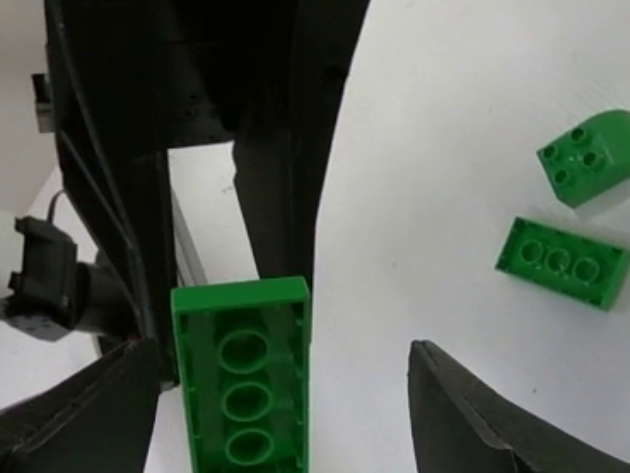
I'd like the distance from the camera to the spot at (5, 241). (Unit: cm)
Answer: 49.9 centimetres
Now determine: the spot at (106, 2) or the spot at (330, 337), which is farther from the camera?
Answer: the spot at (330, 337)
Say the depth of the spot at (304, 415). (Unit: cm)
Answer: 17.1 centimetres
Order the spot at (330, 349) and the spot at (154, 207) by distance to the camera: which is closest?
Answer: the spot at (154, 207)
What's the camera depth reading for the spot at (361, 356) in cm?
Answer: 43.0 centimetres
